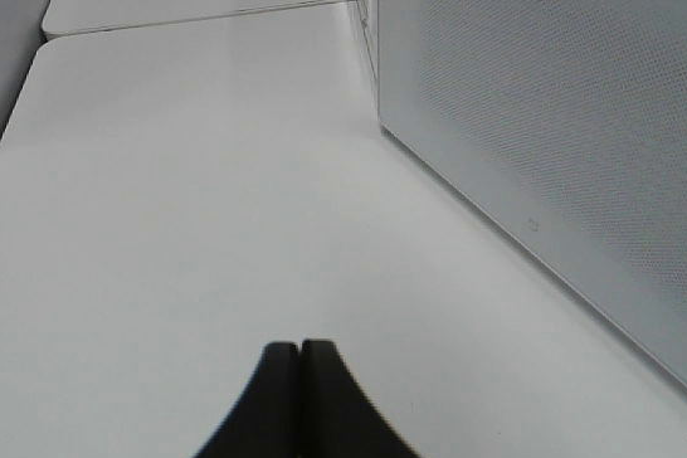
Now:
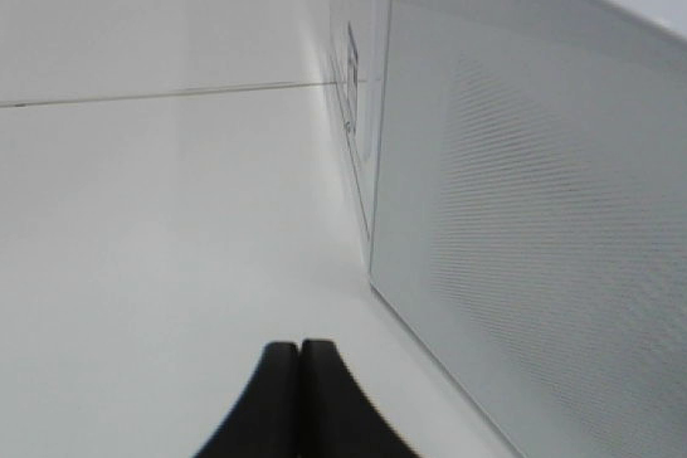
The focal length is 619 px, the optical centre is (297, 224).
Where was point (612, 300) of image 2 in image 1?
[515, 44]
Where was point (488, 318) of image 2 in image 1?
[455, 106]
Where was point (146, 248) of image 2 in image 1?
[211, 115]
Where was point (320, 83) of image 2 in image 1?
[343, 0]
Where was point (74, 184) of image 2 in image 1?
[154, 78]
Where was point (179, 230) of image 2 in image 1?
[235, 103]
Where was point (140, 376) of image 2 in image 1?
[212, 189]
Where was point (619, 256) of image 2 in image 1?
[514, 8]
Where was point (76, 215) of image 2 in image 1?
[157, 98]
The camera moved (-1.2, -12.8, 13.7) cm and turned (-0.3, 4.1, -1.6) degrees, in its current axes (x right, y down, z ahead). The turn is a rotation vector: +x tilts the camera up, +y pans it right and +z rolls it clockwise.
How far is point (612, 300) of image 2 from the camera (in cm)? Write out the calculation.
Same point in image 1: (515, 44)
Lens distortion: small
Corrected for the turn = (515, 44) rotated by (0.3, -4.1, 1.6) degrees = (471, 50)
Shift in y = 50 - 300 = -250 px
Pixels from centre = 50 - 224 = -174 px
Depth = (focal length * move down - pixels from centre * move ahead) / shift = (619 * (-12.8) - (-174) * 13.7) / (-250) = (-7923.2 - (-2383.8)) / (-250) = -5539.4 / (-250) = 22.2 cm
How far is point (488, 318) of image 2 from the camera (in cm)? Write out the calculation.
Same point in image 1: (455, 106)
Lens distortion: small
Corrected for the turn = (455, 106) rotated by (0.3, -4.1, 1.6) degrees = (412, 108)
Shift in y = 108 - 318 = -210 px
Pixels from centre = 108 - 224 = -116 px
Depth = (focal length * move down - pixels from centre * move ahead) / shift = (619 * (-12.8) - (-116) * 13.7) / (-210) = (-7923.2 - (-1589.2)) / (-210) = -6334 / (-210) = 30.2 cm
